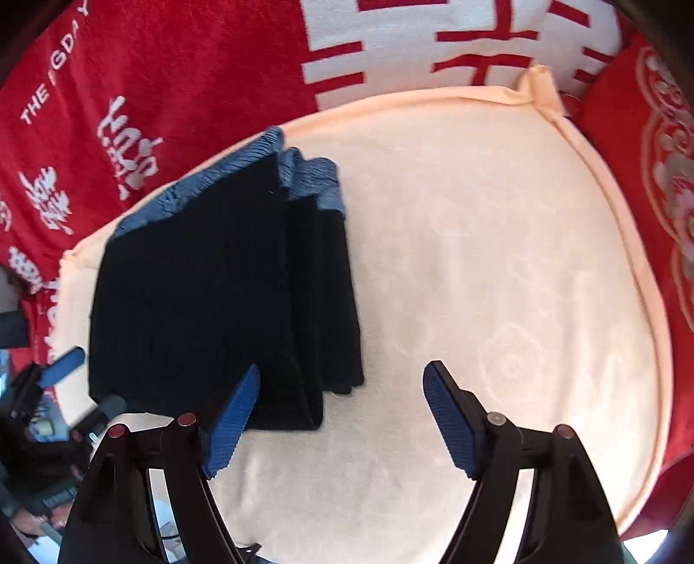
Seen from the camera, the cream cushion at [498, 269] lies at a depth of 156 mm.
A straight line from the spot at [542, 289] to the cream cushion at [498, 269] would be 36 mm long.
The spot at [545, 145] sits 171 mm from the camera.
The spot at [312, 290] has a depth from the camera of 136 mm.
